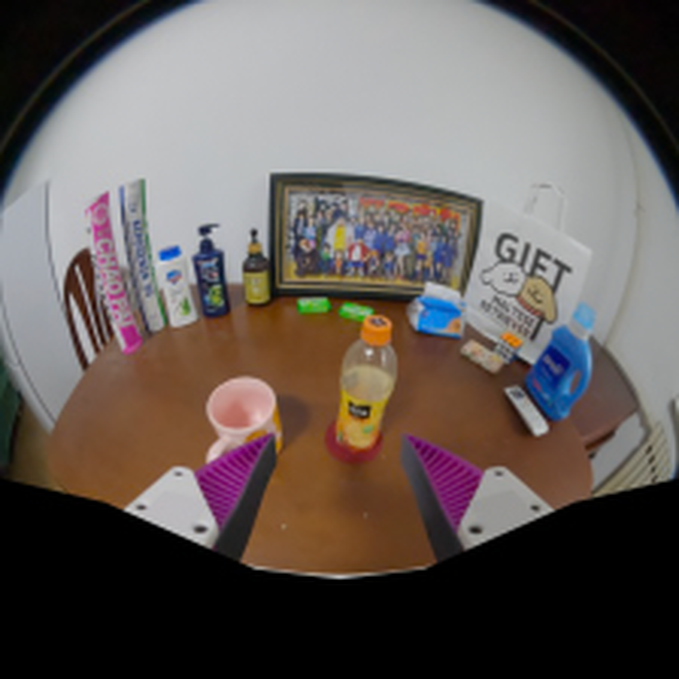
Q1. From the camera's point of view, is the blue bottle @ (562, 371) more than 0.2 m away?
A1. yes

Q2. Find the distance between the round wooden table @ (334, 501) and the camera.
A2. 0.308 m

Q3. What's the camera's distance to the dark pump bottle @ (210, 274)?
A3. 0.582 m

